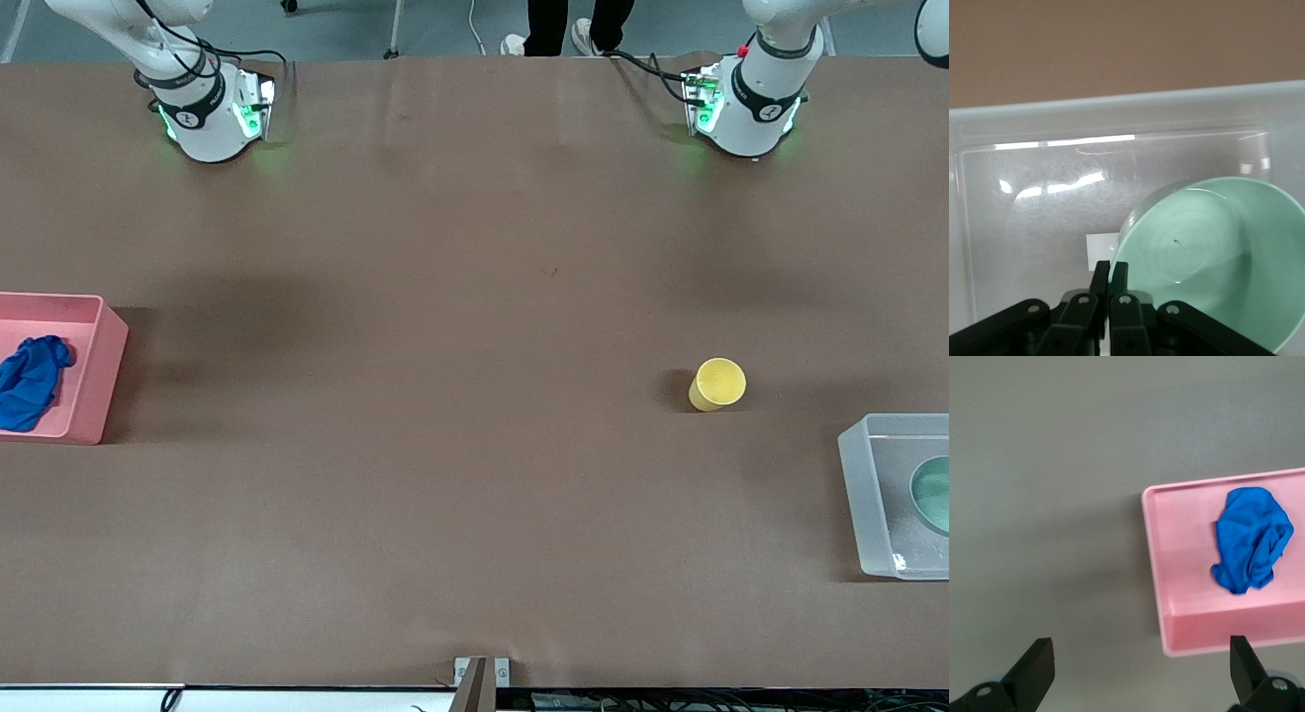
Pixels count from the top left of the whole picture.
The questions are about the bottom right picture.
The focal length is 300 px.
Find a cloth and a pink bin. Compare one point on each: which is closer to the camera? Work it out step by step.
Cloth: pixel (1253, 540), depth ≈ 45.3 cm
Pink bin: pixel (1179, 570), depth ≈ 50.1 cm
Comparison: 45.3 < 50.1
Answer: cloth
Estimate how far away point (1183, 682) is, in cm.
54.6
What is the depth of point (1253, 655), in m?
0.127
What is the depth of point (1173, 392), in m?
0.446
